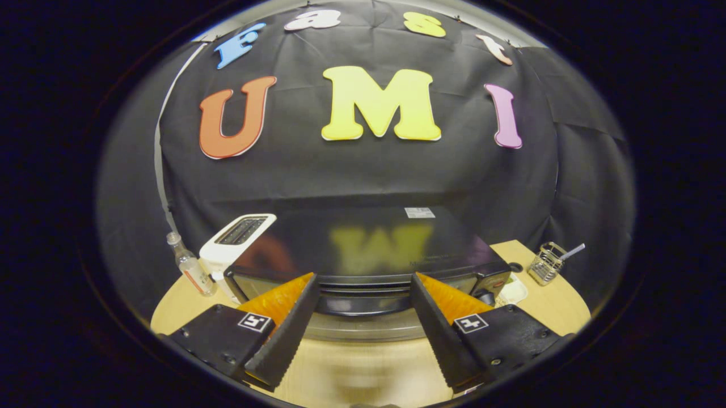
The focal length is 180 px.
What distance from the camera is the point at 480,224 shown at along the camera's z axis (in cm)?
57.7

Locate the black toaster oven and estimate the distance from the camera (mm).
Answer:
[375,241], 228 mm

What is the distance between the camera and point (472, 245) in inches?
7.96

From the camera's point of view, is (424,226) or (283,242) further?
(424,226)

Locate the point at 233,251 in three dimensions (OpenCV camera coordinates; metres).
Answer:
(-0.228, 0.086, 0.237)

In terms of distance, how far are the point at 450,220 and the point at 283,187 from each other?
0.430 metres

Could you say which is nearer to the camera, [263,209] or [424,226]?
[424,226]

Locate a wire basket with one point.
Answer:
(544, 263)

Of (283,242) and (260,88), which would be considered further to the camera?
(260,88)

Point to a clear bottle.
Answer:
[190,266]

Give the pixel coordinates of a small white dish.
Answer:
(513, 292)

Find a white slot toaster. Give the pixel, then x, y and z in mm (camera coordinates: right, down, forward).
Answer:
[238,241], at (-243, 73, 273)

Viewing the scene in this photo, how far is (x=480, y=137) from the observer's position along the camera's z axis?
0.478m

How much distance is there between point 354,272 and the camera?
16.6cm

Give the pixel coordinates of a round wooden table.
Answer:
(363,374)

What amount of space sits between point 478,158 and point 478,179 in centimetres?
7.9

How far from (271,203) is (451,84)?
2.403 feet

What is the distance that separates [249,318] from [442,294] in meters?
0.118

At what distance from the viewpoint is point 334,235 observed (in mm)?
243

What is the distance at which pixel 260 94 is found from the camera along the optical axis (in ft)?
1.245

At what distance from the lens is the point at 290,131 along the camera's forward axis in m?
0.438

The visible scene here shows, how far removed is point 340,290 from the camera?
14.9cm

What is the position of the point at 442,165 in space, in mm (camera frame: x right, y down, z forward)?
(222, -144, 503)
